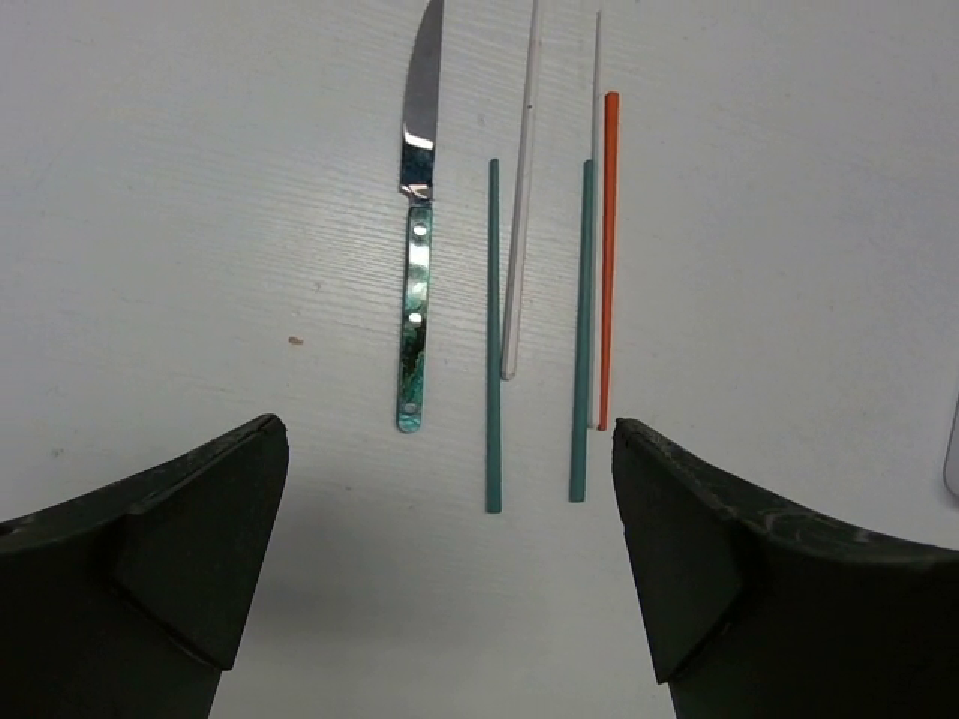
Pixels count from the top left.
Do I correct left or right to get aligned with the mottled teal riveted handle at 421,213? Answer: Should be left.
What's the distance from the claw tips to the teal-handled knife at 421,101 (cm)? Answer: It's 22 centimetres.
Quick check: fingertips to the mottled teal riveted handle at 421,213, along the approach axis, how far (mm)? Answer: Around 169 millimetres forward.
